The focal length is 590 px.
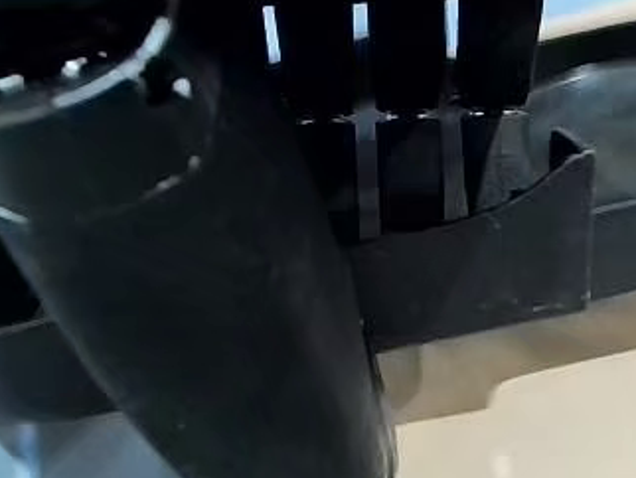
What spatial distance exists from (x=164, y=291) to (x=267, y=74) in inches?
0.92

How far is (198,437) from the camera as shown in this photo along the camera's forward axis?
0.236ft

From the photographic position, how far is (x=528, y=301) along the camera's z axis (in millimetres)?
97

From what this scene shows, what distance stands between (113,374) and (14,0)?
0.122ft

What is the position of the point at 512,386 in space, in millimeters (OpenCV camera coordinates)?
(52, 39, 156)

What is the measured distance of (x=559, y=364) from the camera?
15.7 centimetres

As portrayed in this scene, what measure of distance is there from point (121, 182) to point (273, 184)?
1.4 centimetres

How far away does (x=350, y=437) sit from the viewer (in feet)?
0.257

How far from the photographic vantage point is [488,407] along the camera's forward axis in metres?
0.153

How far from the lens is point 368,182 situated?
8.8 centimetres

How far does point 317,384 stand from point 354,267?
0.069 feet

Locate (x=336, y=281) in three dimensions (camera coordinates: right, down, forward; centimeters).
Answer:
(0.2, 0.5, 6.9)

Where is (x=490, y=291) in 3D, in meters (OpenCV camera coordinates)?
(0.028, 0.008, 0.094)

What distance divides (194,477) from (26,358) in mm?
64

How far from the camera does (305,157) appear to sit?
0.065 metres

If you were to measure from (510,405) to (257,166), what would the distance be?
121mm

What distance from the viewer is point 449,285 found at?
0.091 m

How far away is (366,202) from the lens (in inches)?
3.50
